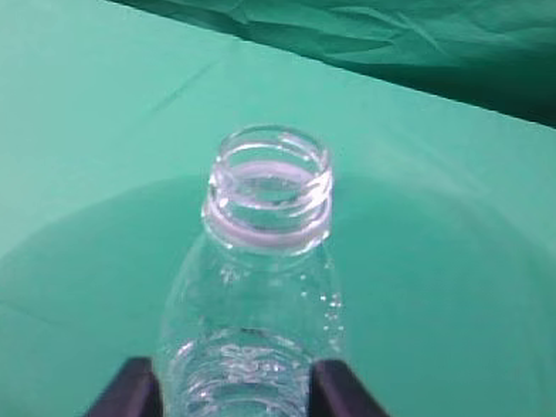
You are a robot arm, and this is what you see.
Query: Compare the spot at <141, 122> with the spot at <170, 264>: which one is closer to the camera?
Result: spot at <170, 264>
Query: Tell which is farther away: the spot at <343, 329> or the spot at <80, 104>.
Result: spot at <80, 104>
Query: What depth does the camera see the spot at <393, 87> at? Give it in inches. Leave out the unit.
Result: 23.0
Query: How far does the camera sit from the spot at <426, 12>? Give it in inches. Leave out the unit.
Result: 22.9
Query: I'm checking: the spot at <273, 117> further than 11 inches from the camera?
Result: yes
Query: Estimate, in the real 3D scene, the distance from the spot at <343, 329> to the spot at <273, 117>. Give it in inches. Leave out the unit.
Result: 8.3
